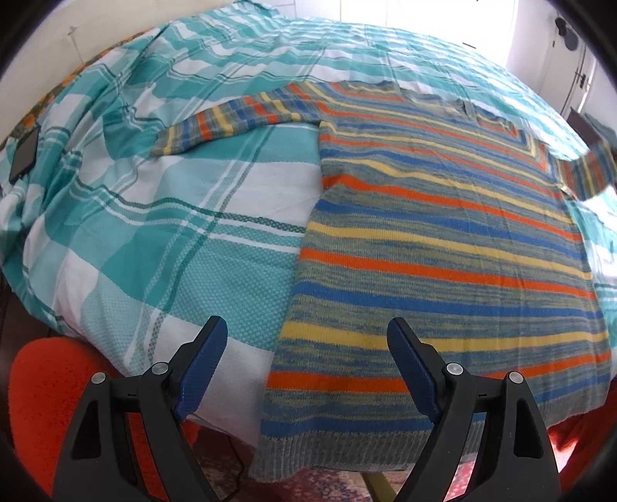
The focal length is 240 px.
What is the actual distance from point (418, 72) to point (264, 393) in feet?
2.14

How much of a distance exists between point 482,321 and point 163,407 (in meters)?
0.18

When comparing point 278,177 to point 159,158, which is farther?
point 159,158

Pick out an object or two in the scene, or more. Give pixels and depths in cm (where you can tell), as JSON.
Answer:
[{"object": "dark phone", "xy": [25, 155]}, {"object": "striped sweater", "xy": [444, 239], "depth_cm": 16.5}, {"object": "orange seat", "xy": [42, 390]}]

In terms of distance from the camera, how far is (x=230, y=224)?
18.1 cm

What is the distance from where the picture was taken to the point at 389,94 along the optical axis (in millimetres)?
318

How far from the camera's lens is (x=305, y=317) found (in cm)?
13.5

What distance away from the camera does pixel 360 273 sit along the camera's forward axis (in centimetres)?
15.3

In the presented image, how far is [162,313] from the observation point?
0.13 metres

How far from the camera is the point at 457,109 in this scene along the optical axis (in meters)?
0.31

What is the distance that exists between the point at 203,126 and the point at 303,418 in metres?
0.35

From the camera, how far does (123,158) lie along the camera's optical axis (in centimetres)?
26.4

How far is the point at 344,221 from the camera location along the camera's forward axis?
177 millimetres

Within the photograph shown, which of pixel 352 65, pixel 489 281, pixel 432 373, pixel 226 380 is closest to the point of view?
pixel 432 373

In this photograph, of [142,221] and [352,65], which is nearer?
[142,221]

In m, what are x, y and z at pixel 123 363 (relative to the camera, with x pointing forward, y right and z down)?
(0.115, -0.124, 0.073)

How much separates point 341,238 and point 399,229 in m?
0.05

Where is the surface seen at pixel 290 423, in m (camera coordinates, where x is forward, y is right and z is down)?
(0.099, -0.007, 0.085)
